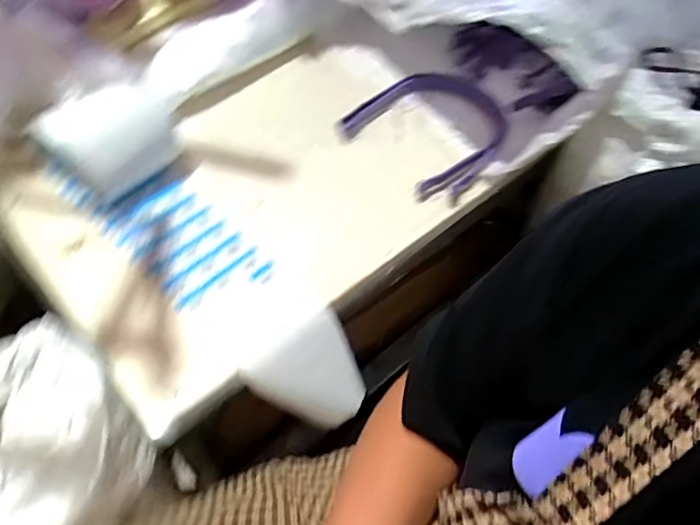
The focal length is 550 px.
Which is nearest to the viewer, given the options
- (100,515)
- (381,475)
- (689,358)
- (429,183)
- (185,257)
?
(689,358)

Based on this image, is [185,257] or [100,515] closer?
[100,515]

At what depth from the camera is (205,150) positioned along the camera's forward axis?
26.85 inches

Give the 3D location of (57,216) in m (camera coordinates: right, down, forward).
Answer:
(-0.328, -0.051, 0.612)

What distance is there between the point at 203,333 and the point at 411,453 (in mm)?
266

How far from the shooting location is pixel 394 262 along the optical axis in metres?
0.617

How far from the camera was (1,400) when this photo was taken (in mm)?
583

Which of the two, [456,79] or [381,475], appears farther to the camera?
[456,79]

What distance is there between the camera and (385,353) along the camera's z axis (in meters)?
1.105

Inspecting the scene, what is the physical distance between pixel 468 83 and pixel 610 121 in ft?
0.827

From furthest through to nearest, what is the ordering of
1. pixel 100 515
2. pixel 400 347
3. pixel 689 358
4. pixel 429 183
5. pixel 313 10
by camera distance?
1. pixel 400 347
2. pixel 313 10
3. pixel 429 183
4. pixel 100 515
5. pixel 689 358

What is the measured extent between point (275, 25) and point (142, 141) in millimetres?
333

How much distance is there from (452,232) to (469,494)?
1.488 ft

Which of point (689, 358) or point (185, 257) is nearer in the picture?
point (689, 358)

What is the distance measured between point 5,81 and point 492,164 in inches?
23.12

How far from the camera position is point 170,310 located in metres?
0.560

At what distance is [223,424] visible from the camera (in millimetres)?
744

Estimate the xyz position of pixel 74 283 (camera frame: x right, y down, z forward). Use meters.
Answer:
(-0.284, 0.021, 0.562)

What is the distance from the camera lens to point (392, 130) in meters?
0.780

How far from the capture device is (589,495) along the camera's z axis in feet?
0.789

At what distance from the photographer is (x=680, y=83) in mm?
694

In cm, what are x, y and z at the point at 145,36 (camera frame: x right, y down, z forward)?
(-27.7, -30.7, 74.1)

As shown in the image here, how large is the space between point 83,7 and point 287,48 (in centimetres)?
28.9
